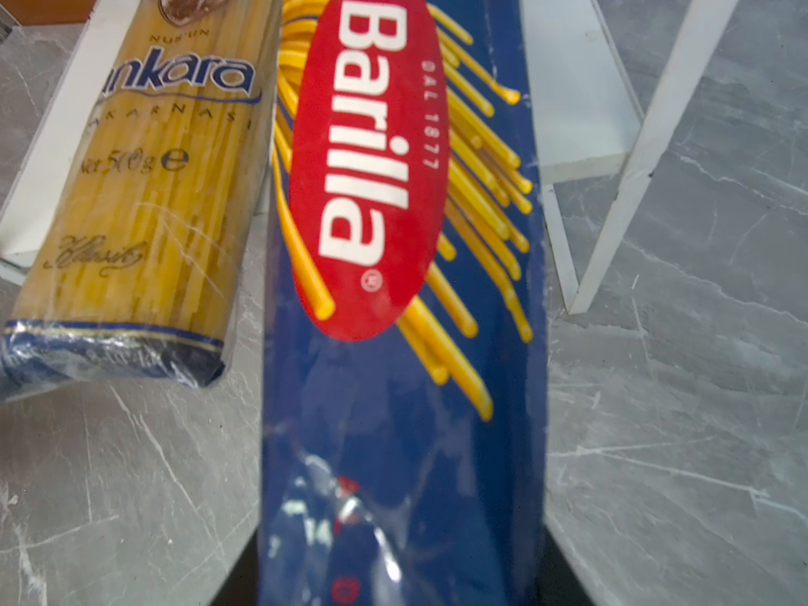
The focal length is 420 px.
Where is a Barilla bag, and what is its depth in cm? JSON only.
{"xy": [405, 287], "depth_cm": 6.5}
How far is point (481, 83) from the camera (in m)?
0.086
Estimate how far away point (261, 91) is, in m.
0.181
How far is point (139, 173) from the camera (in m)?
0.152
